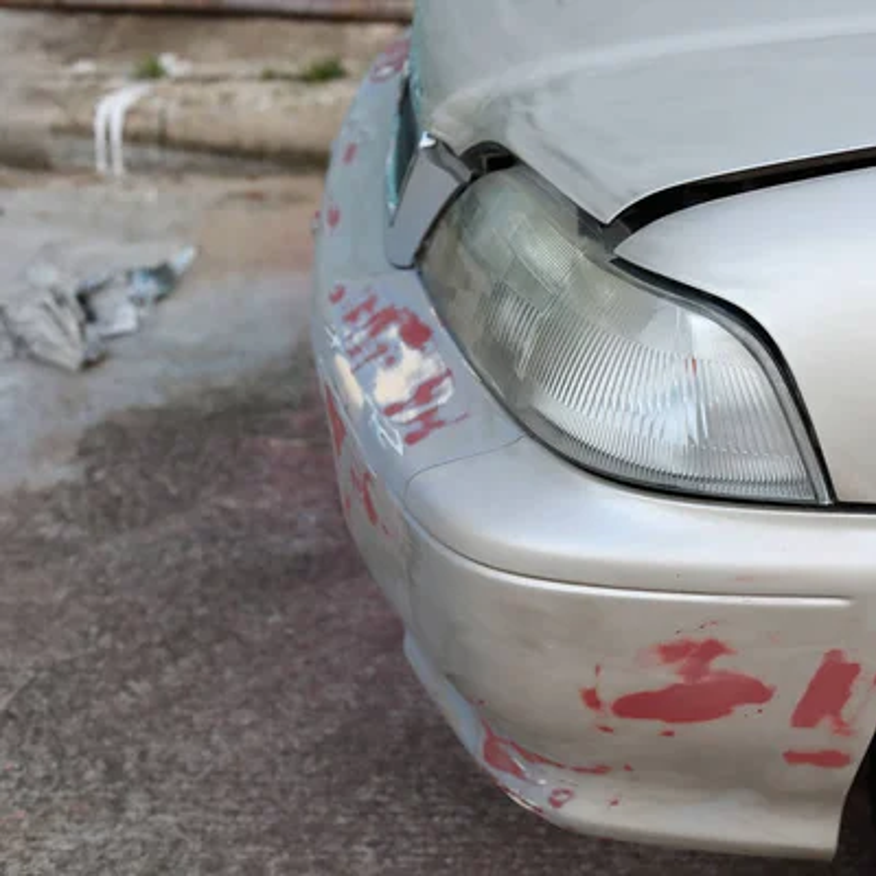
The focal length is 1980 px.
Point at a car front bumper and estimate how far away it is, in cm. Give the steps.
Position in the image: (603, 579)
Edges: (314, 323), (846, 789)
Span in pixels = √((846 - 314)² + (789 - 323)²) = 707 px
Actual span ≈ 53.4 cm
Depth = focal length · actual span / span in pixels = 1980 · 53.4 / 707 = 149.6 cm
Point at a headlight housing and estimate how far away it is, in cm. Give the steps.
Position in the image: (612, 353)
Edges: (441, 226), (817, 502)
Span in pixels = √((817 - 441)² + (502 - 226)²) = 466 px
Actual span ≈ 34.7 cm
Depth = focal length · actual span / span in pixels = 1980 · 34.7 / 466 = 147.4 cm
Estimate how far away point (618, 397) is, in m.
1.458
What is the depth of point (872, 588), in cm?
142.9
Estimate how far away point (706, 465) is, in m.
1.434
